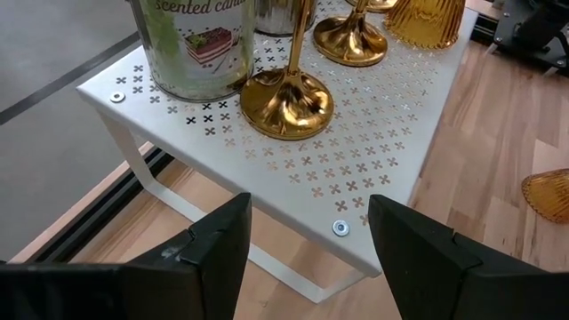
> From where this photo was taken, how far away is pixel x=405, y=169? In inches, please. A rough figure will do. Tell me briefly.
The estimated depth of pixel x=405, y=169 from the camera is 7 in.
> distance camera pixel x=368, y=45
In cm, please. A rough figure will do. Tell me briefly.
The distance between the lens and pixel x=368, y=45 is 24 cm.
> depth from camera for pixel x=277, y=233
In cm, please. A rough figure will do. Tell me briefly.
In this image, the depth of pixel x=277, y=233 is roughly 32 cm.
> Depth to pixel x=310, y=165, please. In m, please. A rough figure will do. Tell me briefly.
The camera sees pixel x=310, y=165 at a depth of 0.18 m.
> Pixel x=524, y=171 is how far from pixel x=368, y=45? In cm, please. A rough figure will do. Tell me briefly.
A string stretched from pixel x=368, y=45 to pixel x=524, y=171 would measure 33 cm.
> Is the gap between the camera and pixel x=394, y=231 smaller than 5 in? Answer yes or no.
yes
